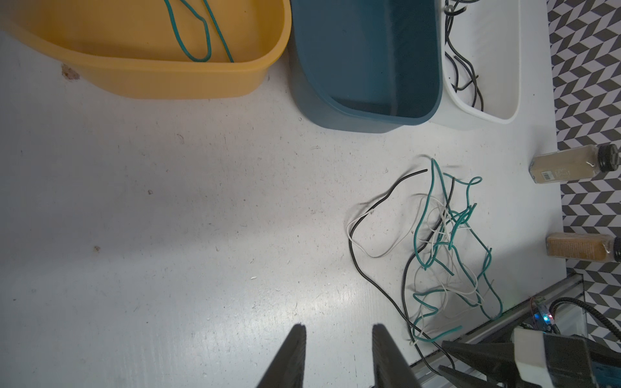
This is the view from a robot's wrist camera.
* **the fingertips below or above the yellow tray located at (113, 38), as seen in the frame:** Below
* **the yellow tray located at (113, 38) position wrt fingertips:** Left by 6.9 in, then up by 4.9 in, then forward by 6.1 in
